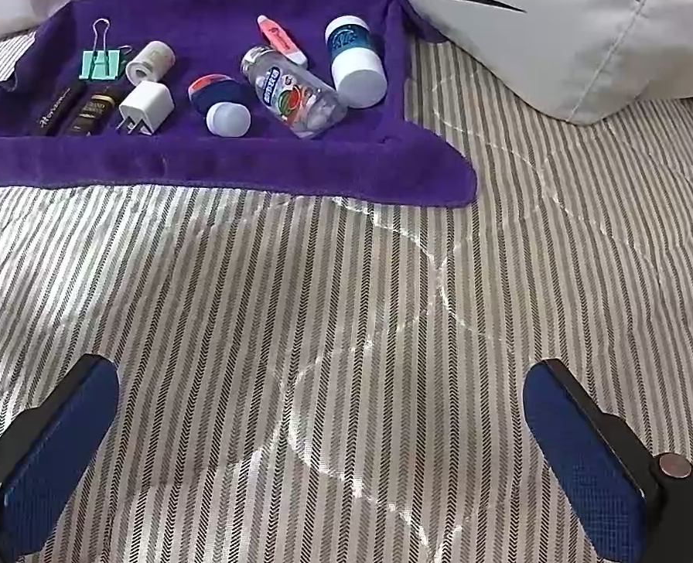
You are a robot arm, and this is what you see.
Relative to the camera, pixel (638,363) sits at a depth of 23 centimeters.
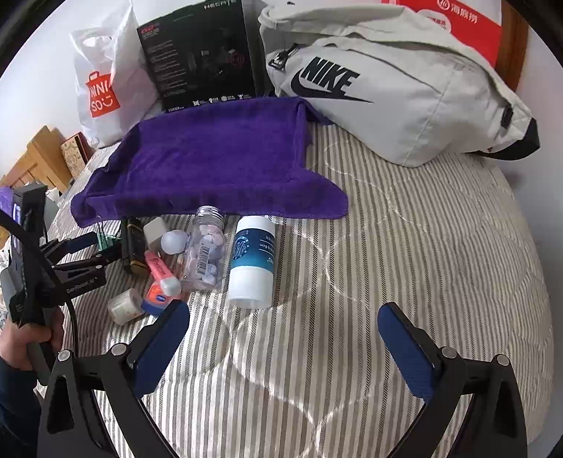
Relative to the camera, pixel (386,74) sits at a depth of 19 centimeters.
